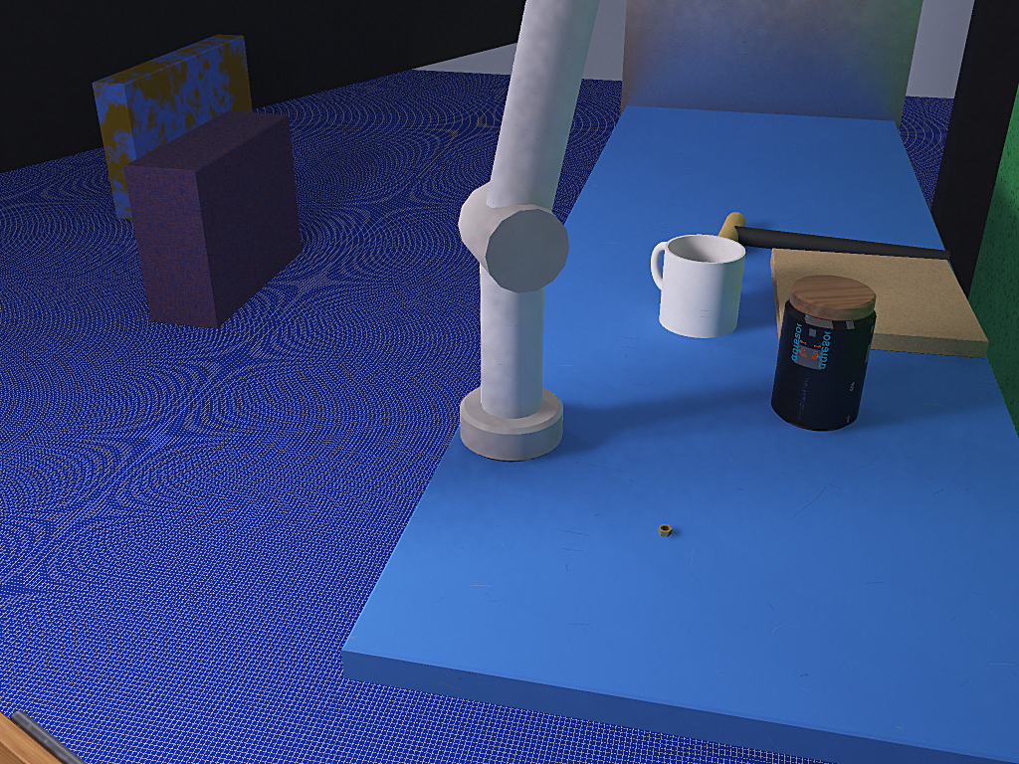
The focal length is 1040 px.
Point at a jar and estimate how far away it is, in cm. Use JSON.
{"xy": [823, 352], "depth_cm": 92.5}
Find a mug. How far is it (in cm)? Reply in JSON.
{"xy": [700, 285], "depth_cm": 111.3}
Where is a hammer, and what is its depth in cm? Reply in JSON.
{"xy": [818, 243], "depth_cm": 134.5}
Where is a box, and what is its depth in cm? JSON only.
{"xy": [904, 299], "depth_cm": 118.4}
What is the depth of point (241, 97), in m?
4.18
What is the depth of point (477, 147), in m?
4.43
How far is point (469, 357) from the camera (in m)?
2.71
